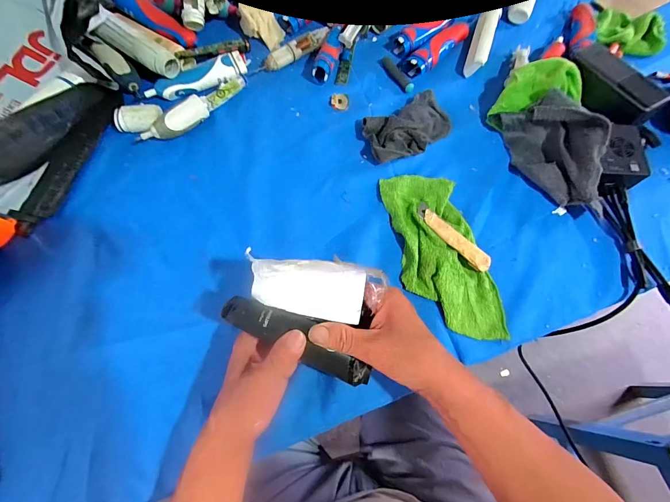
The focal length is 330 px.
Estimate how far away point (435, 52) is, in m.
0.480
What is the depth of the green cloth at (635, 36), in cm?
51.8
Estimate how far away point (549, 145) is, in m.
0.385
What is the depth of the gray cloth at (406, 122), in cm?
44.0
